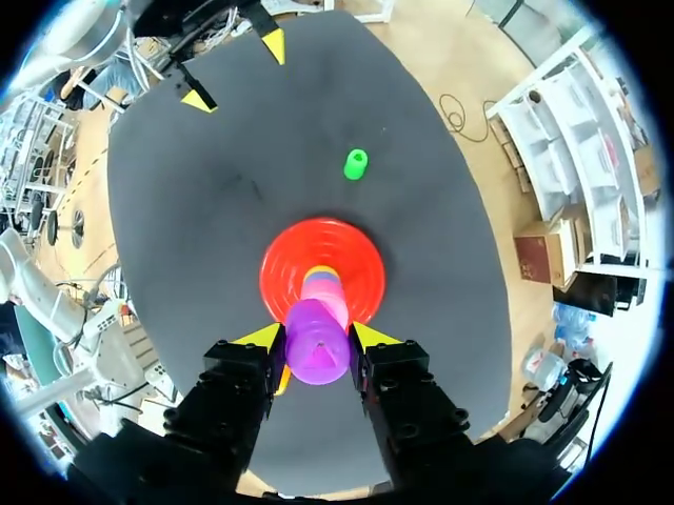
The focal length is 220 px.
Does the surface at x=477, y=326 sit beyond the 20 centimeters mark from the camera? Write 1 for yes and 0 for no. 1
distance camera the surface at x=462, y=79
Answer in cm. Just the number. 101.4
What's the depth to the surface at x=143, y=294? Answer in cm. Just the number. 31.8
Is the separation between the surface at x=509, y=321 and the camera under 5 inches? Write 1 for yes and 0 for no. 0
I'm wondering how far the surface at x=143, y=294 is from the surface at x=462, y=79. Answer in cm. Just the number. 197.6
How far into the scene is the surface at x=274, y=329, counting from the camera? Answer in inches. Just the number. 4.1
